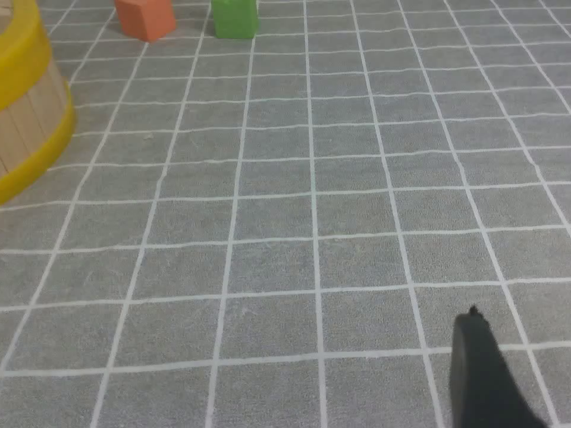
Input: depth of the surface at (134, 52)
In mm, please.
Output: 502
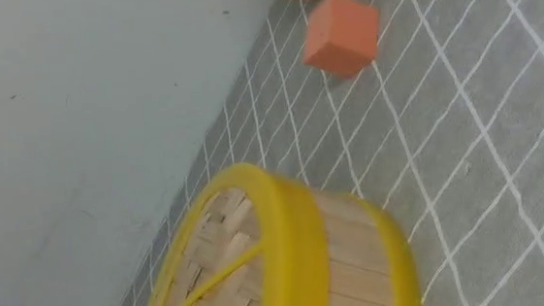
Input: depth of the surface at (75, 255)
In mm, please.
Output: 889
